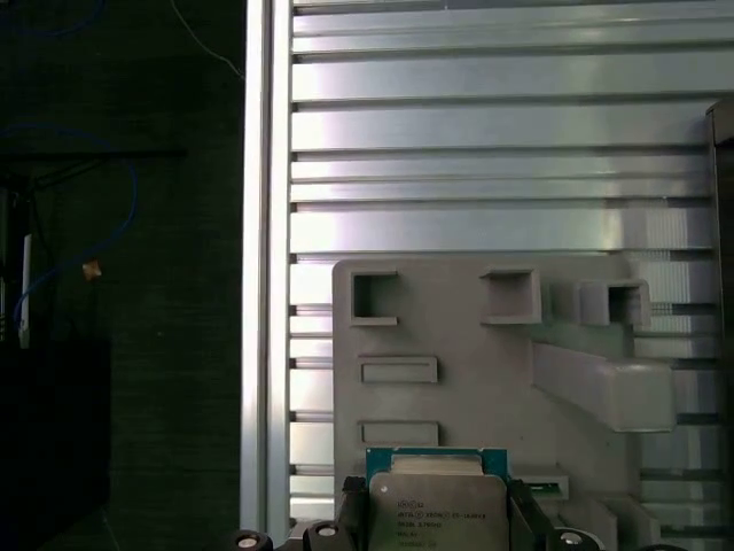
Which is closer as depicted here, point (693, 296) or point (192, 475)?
point (693, 296)

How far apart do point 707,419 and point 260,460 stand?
0.328m

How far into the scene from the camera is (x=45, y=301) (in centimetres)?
119.4

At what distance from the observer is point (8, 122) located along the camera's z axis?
48.56 inches

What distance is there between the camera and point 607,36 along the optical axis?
1.120 ft

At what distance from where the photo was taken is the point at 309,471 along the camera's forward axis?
0.339 metres

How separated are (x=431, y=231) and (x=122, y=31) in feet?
4.326

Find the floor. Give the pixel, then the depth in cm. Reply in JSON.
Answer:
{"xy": [116, 288], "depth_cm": 118.9}

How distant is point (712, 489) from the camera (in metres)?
0.321

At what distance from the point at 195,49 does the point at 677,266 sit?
1.282 meters

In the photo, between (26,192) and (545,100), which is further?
(26,192)

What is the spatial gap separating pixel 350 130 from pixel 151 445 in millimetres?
1110

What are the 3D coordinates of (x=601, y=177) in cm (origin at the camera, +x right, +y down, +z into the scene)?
(17.5, -7.8, 33.7)

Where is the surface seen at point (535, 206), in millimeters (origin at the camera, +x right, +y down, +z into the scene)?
(125, -56, 339)

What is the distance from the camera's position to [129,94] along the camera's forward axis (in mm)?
1218

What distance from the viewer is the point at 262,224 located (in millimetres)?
348

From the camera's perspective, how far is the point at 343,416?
0.331 metres

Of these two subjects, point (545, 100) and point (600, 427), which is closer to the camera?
point (600, 427)
